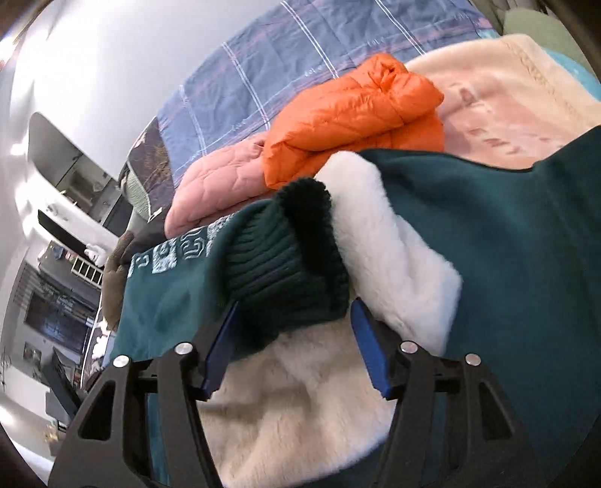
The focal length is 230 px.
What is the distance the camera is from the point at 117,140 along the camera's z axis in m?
1.06

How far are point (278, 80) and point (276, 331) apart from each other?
2.768 feet

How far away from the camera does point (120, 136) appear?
3.426 ft

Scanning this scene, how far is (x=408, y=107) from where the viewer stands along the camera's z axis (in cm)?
18.2

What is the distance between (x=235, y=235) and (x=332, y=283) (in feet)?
0.18

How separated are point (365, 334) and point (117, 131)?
5.509 feet

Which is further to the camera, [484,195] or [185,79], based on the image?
[185,79]

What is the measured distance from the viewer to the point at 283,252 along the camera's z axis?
0.342 feet

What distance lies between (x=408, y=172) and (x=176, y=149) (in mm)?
1072

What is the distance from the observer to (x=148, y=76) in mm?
766

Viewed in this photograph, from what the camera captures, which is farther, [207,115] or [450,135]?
[207,115]

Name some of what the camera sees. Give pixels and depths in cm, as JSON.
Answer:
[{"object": "pink quilted jacket", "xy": [218, 184], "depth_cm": 29.8}, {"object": "orange puffer jacket", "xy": [352, 116], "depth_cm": 20.1}, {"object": "ribbed cuff", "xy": [278, 263], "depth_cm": 10.5}]

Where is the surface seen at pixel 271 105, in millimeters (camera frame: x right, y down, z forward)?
(-91, -504, 719)

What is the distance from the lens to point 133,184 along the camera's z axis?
1216 millimetres

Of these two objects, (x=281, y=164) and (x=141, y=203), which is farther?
(x=141, y=203)

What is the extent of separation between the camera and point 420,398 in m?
0.05

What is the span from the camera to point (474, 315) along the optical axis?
10.6cm

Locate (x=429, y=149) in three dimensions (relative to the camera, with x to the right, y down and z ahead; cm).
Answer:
(13.8, -10.0, 19.8)
